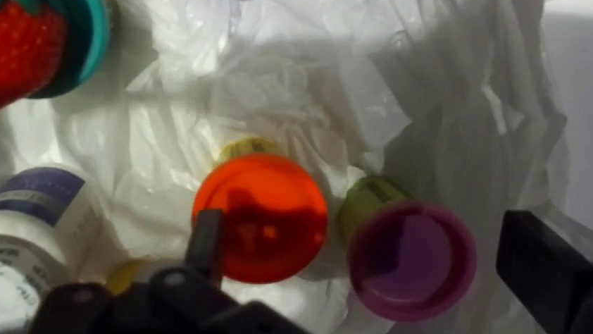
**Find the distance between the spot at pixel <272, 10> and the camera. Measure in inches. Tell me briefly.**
Roughly 8.1in from the viewpoint.

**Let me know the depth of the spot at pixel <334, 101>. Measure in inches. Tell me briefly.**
8.5in, roughly.

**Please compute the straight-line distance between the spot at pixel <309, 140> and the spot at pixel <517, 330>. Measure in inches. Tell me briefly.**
Close to 4.3in.

